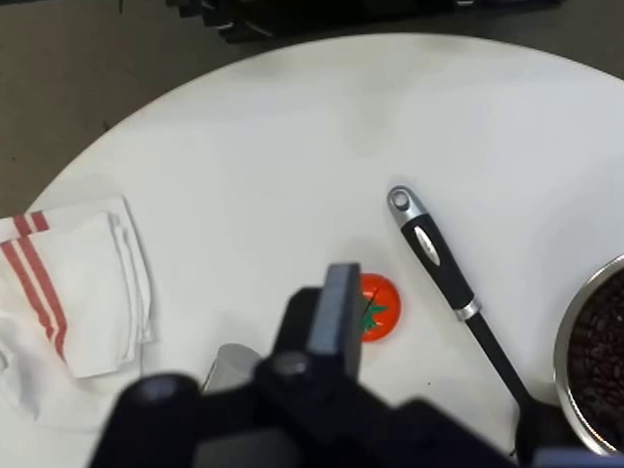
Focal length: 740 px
(1) What's the camera's distance to the spot at 551,181 (cm)?
Solution: roughly 63.2cm
(2) I'm trying to figure out if the spot at 497,26 or the spot at 456,339 is closer to the camera. Which?
Solution: the spot at 456,339
(3) The spot at 446,283 is how far from the spot at 456,339 (cm)?
Solution: roughly 7.2cm
(4) distance camera the spot at 292,138
Measure in cm.
Solution: roughly 67.3cm
(5) Let me know the depth of the spot at 80,394. Measure in cm.
Solution: roughly 70.6cm
(6) Guess how far the spot at 496,222 is from the lens. Measure in cm.
Solution: roughly 64.8cm
